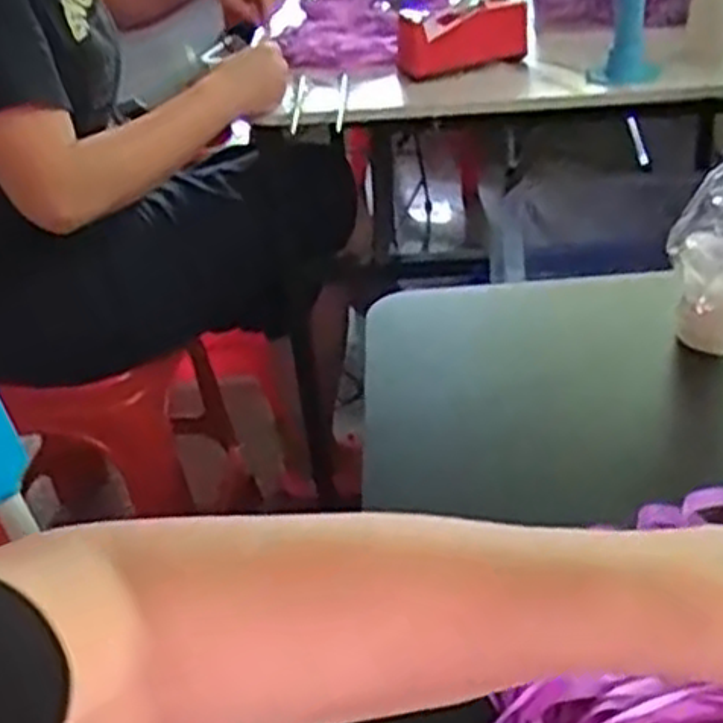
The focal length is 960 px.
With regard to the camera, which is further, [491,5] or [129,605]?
[491,5]

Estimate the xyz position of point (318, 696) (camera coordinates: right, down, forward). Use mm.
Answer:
(-14, 109, 311)

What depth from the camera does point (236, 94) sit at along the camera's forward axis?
1.05 metres

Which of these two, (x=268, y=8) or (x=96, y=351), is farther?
(x=96, y=351)

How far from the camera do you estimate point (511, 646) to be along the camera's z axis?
0.991 ft

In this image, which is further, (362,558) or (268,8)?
(268,8)

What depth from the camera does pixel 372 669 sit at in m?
0.31

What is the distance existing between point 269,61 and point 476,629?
3.039ft

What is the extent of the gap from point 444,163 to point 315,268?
57.39 inches

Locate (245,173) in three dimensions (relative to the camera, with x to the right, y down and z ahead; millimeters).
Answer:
(-154, -249, 1304)

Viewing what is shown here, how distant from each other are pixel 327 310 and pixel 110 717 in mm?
1198

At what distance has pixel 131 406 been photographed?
1307 mm

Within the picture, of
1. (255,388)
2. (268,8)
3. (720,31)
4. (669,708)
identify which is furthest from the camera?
(255,388)

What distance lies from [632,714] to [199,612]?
16.3 centimetres

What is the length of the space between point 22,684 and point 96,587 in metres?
0.05

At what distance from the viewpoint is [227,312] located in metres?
1.49

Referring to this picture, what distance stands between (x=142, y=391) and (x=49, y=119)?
442 mm

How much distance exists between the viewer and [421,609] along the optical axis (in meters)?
0.30

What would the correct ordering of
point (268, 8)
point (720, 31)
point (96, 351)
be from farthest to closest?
point (96, 351)
point (268, 8)
point (720, 31)

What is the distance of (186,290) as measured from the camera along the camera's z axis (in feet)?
4.82

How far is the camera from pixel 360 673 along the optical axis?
308 millimetres

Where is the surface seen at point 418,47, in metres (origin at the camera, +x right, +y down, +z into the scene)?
(0.070, -0.382, 1.186)

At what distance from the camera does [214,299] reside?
147.9cm
